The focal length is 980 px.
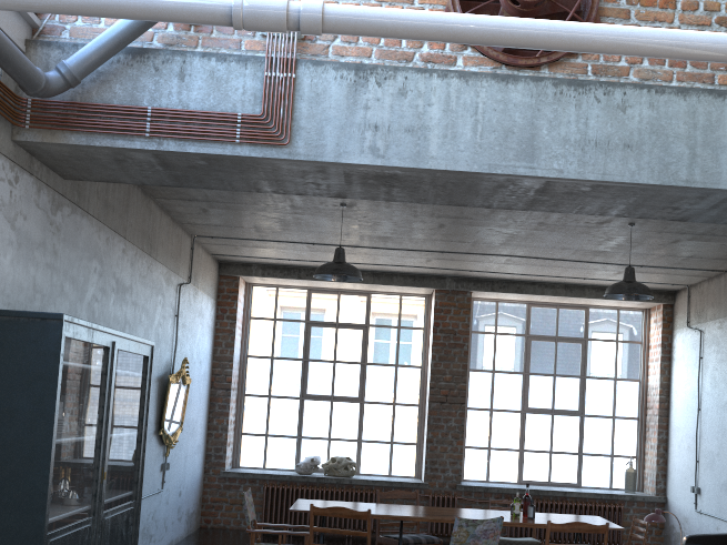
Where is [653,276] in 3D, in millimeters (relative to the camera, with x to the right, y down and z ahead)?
(3974, 58, 13342)

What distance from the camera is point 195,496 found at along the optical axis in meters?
13.8

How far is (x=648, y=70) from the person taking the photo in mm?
6589

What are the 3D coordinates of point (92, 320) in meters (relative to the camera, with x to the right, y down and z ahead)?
(-2.28, 0.41, 8.43)

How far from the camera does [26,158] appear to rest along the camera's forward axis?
673 centimetres

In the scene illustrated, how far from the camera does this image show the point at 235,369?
14.9 meters

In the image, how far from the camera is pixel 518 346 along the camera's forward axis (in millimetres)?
15348

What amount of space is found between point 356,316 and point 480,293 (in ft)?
6.55

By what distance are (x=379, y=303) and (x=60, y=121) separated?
9397 millimetres

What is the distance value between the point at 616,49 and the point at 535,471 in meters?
12.6

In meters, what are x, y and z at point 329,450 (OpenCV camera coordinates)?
(-0.53, 2.74, 15.13)

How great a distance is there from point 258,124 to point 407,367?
9.29m

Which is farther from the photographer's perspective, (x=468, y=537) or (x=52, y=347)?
(x=468, y=537)

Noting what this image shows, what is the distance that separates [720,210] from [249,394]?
9634 mm

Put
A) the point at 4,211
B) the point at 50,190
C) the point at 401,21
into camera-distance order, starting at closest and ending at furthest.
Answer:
the point at 401,21 < the point at 4,211 < the point at 50,190

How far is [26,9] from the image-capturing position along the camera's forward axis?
325cm

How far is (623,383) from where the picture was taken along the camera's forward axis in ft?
50.0

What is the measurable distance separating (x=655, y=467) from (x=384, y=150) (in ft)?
31.8

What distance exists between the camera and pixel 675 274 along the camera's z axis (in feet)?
42.7

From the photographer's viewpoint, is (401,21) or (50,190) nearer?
(401,21)

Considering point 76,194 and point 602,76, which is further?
point 76,194

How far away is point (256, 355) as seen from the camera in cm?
1536

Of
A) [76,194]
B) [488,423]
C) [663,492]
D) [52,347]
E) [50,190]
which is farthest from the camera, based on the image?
[488,423]
